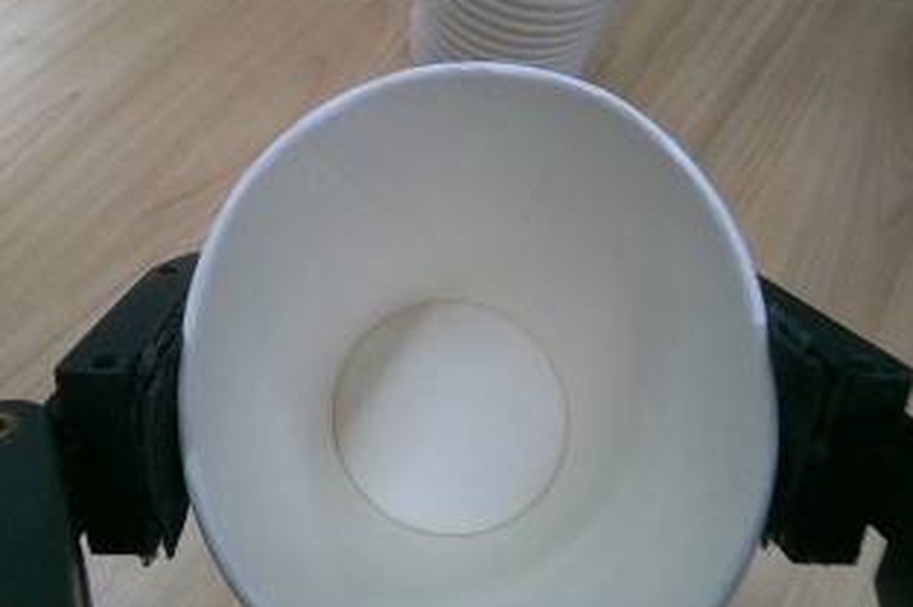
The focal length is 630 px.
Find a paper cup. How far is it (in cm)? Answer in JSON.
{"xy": [479, 447], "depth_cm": 12.0}
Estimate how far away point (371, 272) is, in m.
0.115
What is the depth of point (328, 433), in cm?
12.2
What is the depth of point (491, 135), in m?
0.089
